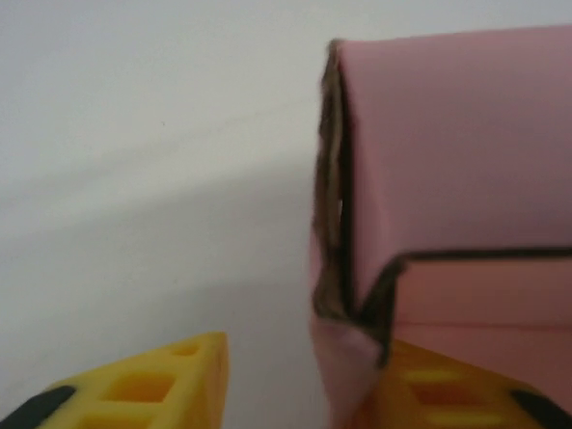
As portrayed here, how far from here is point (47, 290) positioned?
0.154 m

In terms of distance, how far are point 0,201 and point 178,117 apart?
0.099 metres

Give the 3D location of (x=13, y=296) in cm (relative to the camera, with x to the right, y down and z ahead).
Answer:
(-11.3, 3.4, 15.5)

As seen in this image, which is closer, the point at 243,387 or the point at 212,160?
the point at 243,387

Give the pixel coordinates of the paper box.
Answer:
(460, 152)

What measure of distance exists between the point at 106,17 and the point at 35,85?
82mm

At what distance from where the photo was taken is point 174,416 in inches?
2.39

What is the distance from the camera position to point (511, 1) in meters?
0.226

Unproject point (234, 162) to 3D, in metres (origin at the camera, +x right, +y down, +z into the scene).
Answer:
(-0.025, -0.025, 0.181)

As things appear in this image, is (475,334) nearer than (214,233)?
Yes

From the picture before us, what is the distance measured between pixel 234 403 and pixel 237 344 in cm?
1.9

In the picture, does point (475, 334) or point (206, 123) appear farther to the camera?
point (206, 123)

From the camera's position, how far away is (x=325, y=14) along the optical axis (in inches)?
9.62

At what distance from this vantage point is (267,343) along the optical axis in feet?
0.429

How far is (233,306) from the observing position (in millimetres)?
140

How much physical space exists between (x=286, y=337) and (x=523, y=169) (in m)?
0.098

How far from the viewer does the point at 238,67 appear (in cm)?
22.4

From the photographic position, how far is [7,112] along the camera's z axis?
0.758 ft
